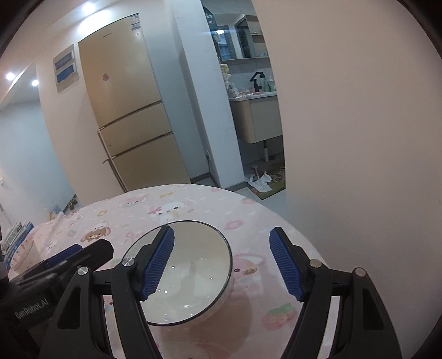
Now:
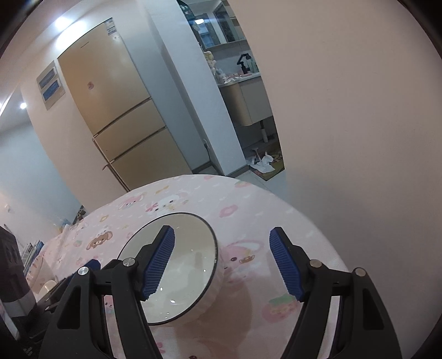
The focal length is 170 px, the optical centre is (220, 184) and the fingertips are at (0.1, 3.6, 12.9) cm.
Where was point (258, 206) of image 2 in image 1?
[262, 223]
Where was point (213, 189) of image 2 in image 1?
[219, 202]
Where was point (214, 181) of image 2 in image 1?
[220, 194]
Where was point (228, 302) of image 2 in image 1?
[230, 309]
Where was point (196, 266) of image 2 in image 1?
[201, 273]
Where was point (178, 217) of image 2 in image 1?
[186, 224]
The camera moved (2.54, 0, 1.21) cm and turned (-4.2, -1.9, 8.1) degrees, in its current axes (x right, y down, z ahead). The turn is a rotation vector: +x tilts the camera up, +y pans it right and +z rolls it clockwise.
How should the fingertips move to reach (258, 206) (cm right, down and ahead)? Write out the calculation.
In image 1: (262, 223)
Lens distortion: too large to triangulate
Estimated depth ≈ 24.1 cm
Right of the camera ≈ 5.6 cm
Down from the camera ≈ 3.1 cm
Offset = (right, down, depth) − fingertips = (5.6, 3.1, 24.1) − (0.1, 3.6, 12.9) = (5.5, -0.5, 11.2) cm
Is that point where the fingertips would close? no
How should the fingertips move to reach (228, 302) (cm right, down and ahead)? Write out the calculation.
In image 1: (230, 309)
Lens distortion: too large to triangulate
Estimated depth ≈ 14.6 cm
Right of the camera ≈ 0.9 cm
Down from the camera ≈ 12.2 cm
Offset = (right, down, depth) − fingertips = (0.9, 12.2, 14.6) − (0.1, 3.6, 12.9) = (0.8, 8.6, 1.7) cm
Is that point where the fingertips would close? no
